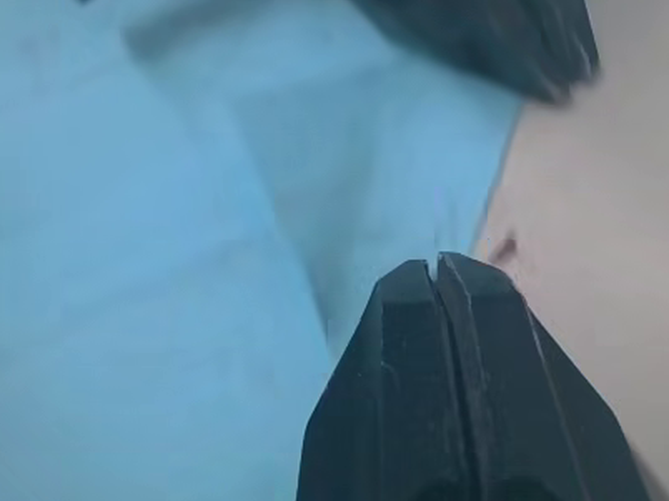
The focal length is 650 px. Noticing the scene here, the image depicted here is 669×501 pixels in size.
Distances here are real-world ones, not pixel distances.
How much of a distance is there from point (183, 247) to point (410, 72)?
5.8 centimetres

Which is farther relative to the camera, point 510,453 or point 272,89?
point 272,89

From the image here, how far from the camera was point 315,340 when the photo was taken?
0.361ft

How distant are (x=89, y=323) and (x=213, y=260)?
0.076 feet

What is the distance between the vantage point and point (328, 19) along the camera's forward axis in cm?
14.3

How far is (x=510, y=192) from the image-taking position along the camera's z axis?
0.125m

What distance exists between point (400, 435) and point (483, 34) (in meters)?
0.084

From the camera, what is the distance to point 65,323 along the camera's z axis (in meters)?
0.116

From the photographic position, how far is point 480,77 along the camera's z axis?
129mm

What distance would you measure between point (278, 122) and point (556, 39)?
0.189 ft

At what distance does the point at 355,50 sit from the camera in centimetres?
13.8

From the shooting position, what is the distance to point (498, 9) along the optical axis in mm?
116

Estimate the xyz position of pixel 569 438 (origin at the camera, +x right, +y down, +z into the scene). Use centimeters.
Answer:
(2.3, 1.8, 6.2)

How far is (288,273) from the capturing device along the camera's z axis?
0.117 metres

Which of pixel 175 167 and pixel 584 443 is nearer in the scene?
pixel 584 443

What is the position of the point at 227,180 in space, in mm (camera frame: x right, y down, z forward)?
(-21, -14, 130)

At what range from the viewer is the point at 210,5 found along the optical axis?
0.153 meters

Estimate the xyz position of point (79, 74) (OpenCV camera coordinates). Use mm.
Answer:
(-59, -41, 152)

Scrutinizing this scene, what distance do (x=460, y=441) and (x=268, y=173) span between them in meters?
0.079

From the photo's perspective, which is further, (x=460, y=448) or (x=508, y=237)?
(x=508, y=237)
